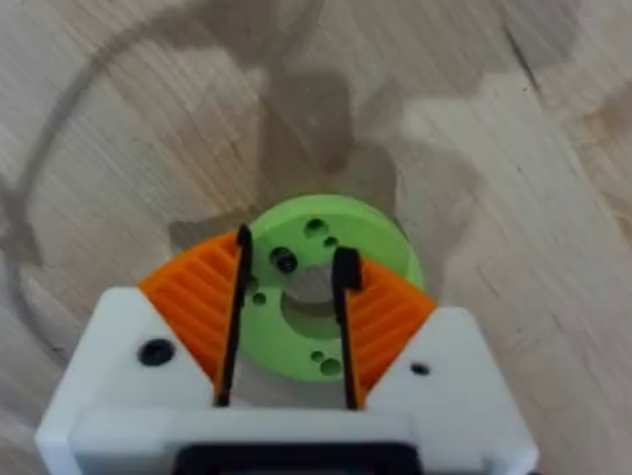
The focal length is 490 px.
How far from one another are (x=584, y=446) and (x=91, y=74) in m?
0.313

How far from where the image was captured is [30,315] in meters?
0.226

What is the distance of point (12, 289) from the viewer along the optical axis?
0.723 ft

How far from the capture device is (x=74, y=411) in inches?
4.64

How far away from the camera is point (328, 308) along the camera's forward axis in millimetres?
232

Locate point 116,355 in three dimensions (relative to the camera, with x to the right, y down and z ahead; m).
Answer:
(-0.057, 0.033, 0.136)

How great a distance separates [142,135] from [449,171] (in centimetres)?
13.2

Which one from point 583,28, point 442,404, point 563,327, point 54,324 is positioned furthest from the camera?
point 563,327

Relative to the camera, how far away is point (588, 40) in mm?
200

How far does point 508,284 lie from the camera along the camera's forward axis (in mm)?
240

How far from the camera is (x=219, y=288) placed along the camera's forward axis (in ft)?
0.546

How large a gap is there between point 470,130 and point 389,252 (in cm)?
6.3

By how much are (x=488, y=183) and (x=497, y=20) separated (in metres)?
0.066

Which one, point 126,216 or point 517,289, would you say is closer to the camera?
point 126,216

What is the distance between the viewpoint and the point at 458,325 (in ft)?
0.540

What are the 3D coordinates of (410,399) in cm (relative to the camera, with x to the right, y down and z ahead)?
(2.5, 4.2, 13.1)

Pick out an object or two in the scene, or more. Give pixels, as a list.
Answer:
- green ring [310,295]

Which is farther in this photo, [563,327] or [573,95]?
[563,327]
